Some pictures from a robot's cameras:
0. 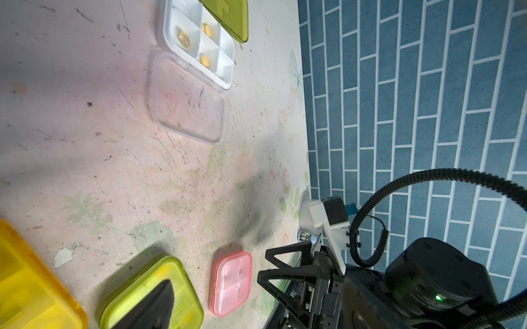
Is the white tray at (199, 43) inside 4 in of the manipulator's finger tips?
no
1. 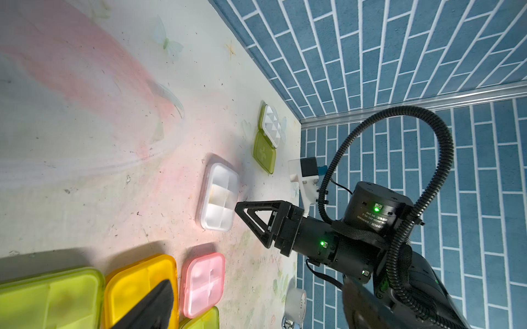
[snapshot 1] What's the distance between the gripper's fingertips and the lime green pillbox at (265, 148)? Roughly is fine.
15 in
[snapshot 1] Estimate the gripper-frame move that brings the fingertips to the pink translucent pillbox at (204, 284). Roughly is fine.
left by 3 in, down by 6 in and forward by 4 in
